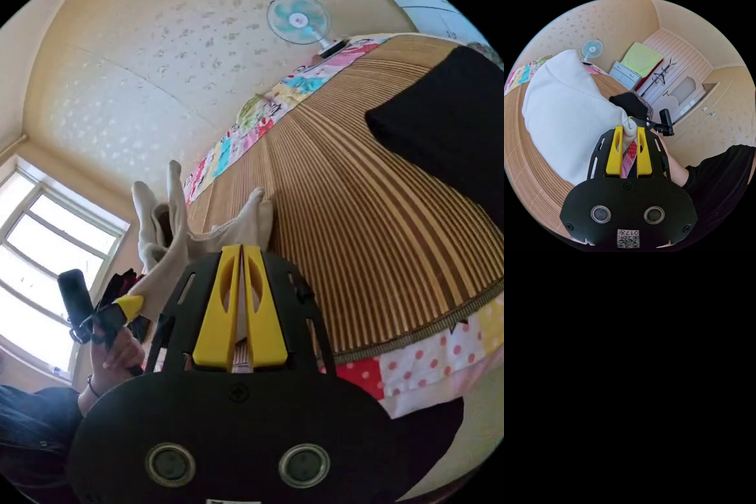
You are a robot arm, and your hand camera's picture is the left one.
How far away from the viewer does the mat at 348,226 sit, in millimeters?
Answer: It's 244 mm away.
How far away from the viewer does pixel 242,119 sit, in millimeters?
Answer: It's 1011 mm away.
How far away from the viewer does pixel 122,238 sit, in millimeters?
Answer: It's 1661 mm away.
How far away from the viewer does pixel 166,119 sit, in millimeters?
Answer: It's 1191 mm away.
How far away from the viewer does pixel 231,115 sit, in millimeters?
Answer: It's 1208 mm away.
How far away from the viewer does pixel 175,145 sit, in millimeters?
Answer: It's 1388 mm away.
